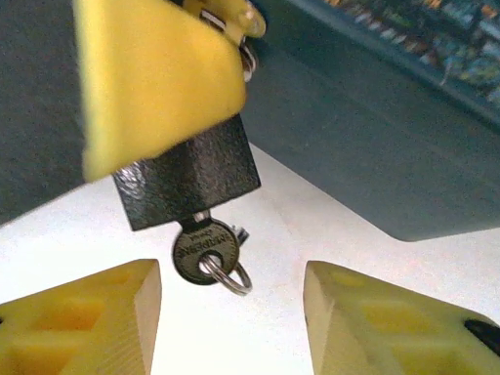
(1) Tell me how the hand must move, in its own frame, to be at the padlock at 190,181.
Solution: 0.4 inches to the left; 1.0 inches up; 0.1 inches forward
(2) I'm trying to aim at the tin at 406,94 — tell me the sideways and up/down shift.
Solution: 1.2 inches to the right; 2.0 inches up
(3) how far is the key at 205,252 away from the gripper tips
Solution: 0.4 inches
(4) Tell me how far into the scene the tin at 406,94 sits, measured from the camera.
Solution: 2.6 inches
